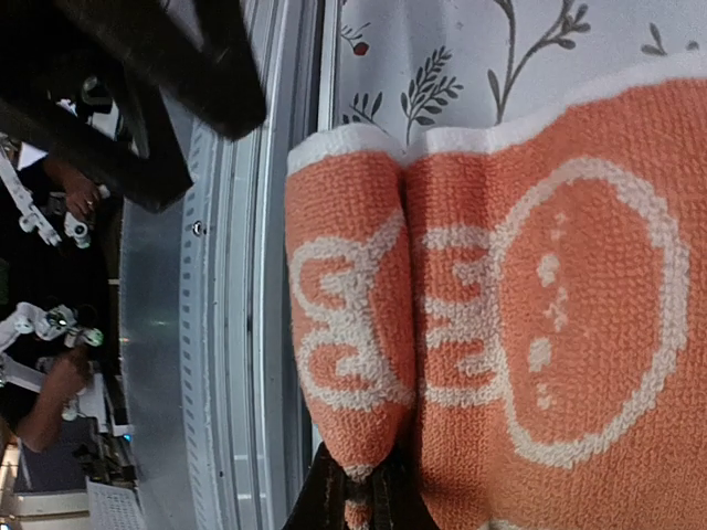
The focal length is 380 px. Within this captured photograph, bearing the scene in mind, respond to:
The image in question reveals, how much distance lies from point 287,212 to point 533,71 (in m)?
0.069

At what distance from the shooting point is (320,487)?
69 millimetres

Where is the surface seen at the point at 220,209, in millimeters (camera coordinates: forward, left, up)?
(203, 77, 30)

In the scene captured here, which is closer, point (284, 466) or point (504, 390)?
point (504, 390)

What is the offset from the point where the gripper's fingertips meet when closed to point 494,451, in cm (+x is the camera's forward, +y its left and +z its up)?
(-2.5, -2.8, 1.3)

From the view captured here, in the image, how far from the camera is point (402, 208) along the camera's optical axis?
3.22 inches

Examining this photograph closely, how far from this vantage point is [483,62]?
3.42 inches

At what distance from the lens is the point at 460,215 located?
7.5cm

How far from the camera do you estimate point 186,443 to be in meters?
0.251

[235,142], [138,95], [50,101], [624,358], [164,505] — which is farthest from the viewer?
[164,505]

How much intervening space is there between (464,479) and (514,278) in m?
0.045

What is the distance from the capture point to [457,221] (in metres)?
0.075

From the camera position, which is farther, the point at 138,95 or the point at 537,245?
the point at 138,95

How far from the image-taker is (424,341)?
7.7 centimetres

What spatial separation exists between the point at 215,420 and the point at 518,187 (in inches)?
8.18

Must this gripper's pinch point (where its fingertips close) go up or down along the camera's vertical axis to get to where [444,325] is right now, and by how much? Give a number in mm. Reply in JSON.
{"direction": "up", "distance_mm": 39}

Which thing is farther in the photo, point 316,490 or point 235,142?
point 235,142

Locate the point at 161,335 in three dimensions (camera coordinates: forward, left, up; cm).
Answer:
(29.9, 17.1, -6.4)

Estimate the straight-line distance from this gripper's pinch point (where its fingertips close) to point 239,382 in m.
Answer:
0.106

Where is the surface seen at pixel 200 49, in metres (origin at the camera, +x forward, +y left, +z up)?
(0.065, 0.032, 0.044)

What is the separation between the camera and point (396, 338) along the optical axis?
7.6 centimetres

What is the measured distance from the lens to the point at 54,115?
0.245 ft

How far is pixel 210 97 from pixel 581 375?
8.8 centimetres

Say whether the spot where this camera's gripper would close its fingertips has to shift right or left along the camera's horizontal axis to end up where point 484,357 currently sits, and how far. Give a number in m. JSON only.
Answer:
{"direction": "right", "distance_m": 0.025}

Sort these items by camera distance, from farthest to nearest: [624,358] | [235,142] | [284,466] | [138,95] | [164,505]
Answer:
1. [164,505]
2. [235,142]
3. [284,466]
4. [138,95]
5. [624,358]

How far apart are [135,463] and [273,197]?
1.949 ft

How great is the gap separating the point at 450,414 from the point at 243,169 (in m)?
0.159
